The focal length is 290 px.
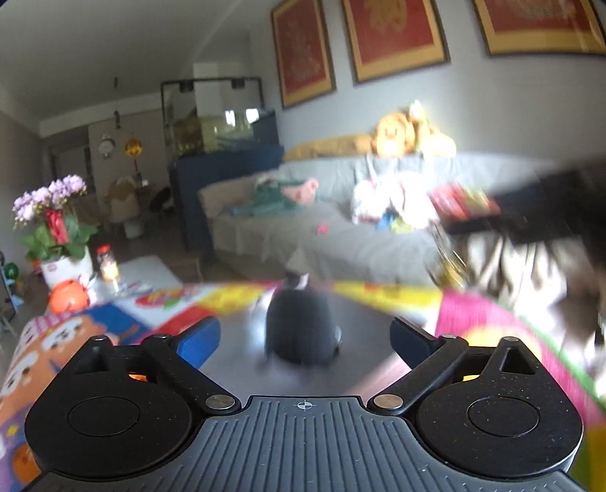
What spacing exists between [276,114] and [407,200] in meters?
1.892

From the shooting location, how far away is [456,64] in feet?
3.588

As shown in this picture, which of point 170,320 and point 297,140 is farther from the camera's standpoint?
point 297,140

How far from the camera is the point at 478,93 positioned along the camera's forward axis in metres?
1.057

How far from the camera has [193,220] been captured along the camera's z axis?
2.128 metres

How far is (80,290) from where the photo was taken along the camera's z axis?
0.680 metres

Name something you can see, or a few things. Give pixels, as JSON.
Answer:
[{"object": "dark bottle", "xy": [300, 326]}]

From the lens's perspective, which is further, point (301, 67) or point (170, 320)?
point (301, 67)

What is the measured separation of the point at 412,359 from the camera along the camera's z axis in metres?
0.114

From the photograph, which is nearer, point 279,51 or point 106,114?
point 279,51

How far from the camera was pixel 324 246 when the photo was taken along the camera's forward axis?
1.033 metres

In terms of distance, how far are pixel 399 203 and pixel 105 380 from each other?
1.155 m

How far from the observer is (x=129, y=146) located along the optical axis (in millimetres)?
4619

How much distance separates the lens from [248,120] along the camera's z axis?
2465 millimetres

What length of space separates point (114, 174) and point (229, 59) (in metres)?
3.171

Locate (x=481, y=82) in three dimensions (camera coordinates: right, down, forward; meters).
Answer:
(0.868, -0.807, 1.019)

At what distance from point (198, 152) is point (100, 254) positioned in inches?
56.75

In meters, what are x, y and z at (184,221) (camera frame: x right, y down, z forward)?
(-0.947, -0.200, 2.149)
